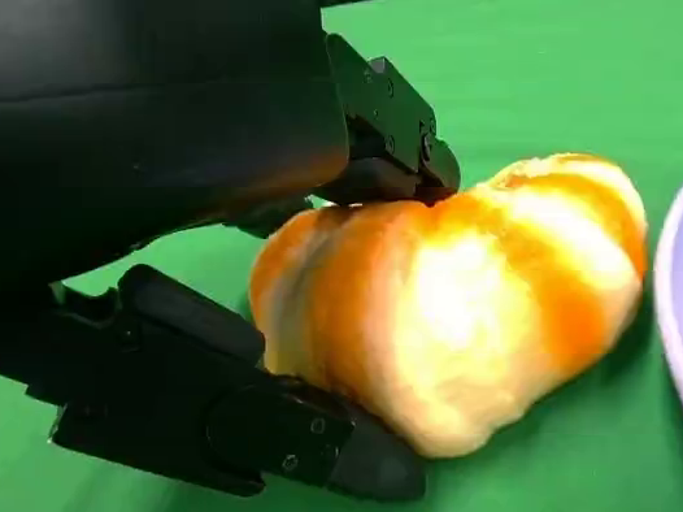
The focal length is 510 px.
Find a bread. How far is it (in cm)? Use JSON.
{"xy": [443, 315], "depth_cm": 10.4}
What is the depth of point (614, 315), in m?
0.110
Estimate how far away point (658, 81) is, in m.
0.215
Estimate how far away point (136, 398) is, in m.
0.079
